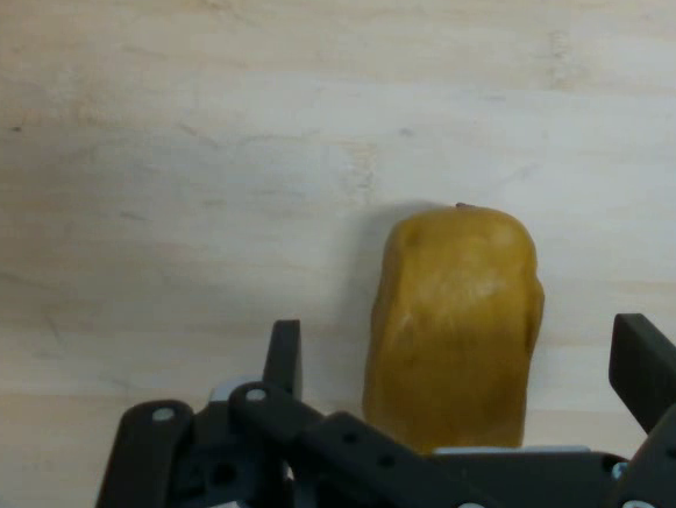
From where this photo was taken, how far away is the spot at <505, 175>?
The camera is 270 millimeters from the spot at <505, 175>.
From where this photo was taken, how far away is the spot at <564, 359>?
The camera is 264 millimeters from the spot at <564, 359>.
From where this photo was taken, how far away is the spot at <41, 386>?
The camera is 254 millimeters from the spot at <41, 386>.
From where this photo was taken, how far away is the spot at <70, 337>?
The camera is 256 millimeters from the spot at <70, 337>.
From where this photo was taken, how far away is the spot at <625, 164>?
The camera is 273 millimeters from the spot at <625, 164>.
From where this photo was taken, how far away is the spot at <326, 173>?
The camera is 267 millimeters from the spot at <326, 173>.
